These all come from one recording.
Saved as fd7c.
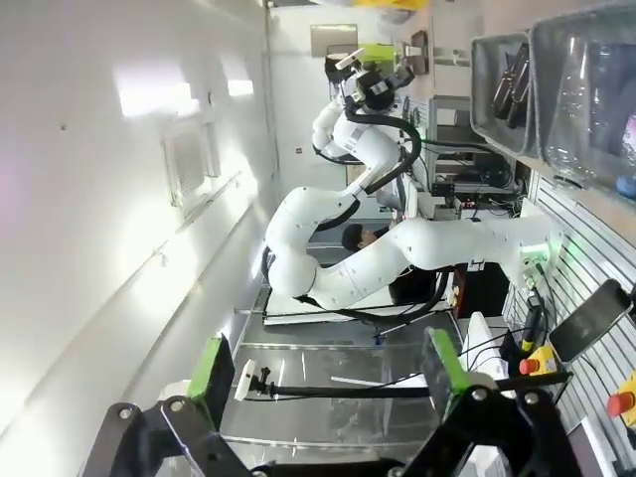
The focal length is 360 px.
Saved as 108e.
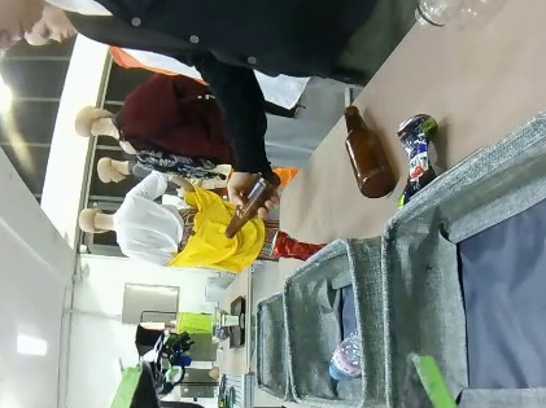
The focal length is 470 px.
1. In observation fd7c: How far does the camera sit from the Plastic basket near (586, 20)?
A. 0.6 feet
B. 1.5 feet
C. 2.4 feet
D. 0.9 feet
D
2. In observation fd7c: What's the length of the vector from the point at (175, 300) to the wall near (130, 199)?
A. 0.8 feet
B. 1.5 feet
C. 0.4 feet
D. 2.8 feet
D
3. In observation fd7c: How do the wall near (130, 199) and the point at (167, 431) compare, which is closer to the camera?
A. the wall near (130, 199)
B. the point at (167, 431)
B
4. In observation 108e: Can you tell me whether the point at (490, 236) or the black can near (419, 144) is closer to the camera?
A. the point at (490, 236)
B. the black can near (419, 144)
A
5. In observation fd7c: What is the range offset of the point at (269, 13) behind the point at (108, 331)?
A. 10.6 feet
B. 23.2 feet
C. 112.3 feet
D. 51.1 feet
A
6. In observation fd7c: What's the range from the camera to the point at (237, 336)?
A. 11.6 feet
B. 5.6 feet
A
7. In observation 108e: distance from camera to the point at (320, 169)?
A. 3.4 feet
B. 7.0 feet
A
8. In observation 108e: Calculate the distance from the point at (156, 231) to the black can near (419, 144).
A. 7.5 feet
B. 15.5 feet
A
